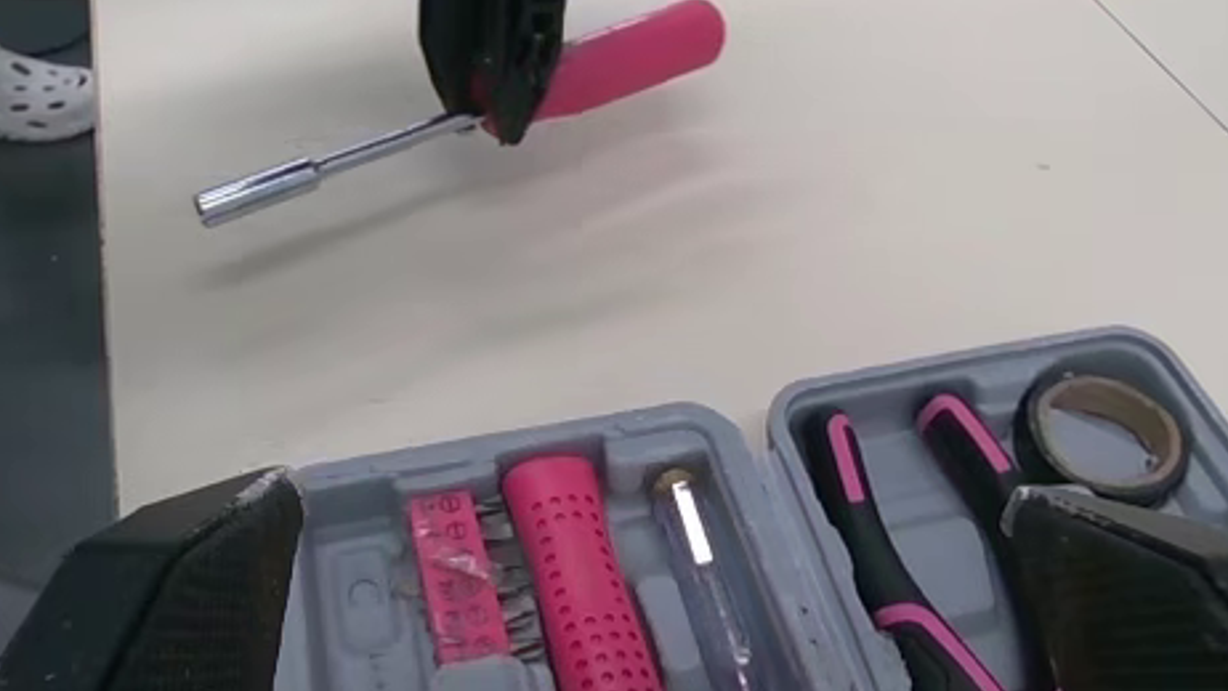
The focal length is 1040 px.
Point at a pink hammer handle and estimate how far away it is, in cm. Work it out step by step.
Location: (602, 657)
Edges: (558, 678), (650, 653)
Size in the image = sqrt((650 - 558)^2 + (678 - 653)^2) = 95 px
Physical size: about 2.1 cm
Depth = focal length * physical size / size in the image = 1040 * 2.1 / 95 = 23.0 cm
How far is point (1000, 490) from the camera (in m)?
0.26
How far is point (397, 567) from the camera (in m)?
0.25
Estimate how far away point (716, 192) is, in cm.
33.9
